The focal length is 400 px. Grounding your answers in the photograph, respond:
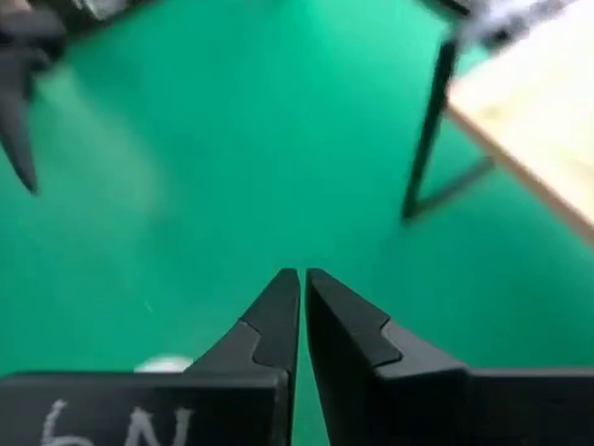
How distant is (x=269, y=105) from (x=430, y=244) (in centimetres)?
21.0

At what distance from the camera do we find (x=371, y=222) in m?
0.35

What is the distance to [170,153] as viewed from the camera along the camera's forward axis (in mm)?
403

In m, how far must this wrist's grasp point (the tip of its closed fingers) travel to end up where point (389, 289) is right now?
0.23

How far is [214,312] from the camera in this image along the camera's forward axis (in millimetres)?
326

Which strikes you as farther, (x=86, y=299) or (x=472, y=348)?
(x=86, y=299)

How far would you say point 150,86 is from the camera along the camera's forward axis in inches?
17.68

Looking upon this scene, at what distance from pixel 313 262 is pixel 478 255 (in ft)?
0.42

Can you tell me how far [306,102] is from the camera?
0.41m

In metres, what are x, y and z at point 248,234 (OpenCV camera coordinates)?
(-0.043, 0.010, 0.353)

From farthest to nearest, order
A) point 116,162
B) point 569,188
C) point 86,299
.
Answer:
point 116,162
point 86,299
point 569,188

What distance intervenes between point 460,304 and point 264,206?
7.04 inches

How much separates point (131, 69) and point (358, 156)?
294mm

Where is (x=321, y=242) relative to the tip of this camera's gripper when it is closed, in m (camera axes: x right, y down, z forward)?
(0.017, -0.002, 0.235)

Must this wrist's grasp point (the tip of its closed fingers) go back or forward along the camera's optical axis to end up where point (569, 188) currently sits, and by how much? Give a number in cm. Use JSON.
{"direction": "forward", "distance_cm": 7.2}

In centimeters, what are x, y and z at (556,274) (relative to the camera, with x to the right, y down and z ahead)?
(19.3, 3.8, 31.3)

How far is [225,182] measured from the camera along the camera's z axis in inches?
14.94

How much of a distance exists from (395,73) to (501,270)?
0.22 metres

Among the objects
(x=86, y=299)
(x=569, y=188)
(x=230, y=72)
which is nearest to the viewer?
(x=569, y=188)

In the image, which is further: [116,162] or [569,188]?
[116,162]

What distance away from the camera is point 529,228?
1.082ft

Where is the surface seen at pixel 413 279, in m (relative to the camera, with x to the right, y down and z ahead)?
(0.091, 0.044, 0.323)

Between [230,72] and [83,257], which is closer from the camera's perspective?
[83,257]

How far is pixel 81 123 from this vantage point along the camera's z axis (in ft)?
1.43

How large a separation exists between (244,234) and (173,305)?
0.277 feet

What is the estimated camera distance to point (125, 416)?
0.03 m

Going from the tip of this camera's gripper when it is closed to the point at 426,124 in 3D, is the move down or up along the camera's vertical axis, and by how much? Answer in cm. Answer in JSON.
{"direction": "up", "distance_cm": 7.3}
